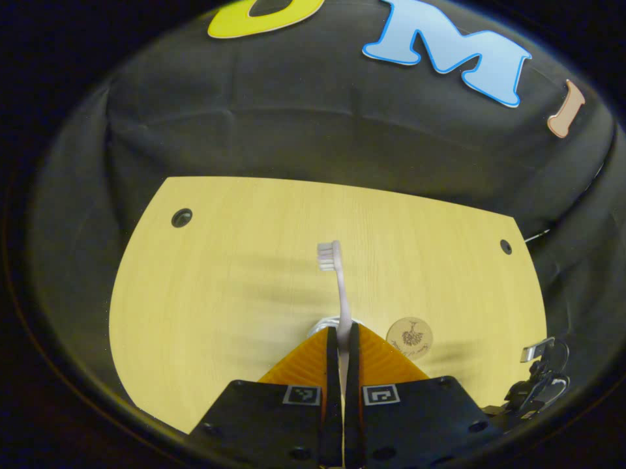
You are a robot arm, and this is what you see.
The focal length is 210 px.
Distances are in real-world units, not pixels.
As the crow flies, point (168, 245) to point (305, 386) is 45.6 centimeters.
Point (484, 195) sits 46.9 centimeters from the camera.
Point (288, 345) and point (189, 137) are 59.6 centimeters apart.
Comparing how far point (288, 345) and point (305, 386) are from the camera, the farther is point (288, 345).
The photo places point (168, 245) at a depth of 38.7 centimeters.
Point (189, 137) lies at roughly 43.0 centimeters from the camera.
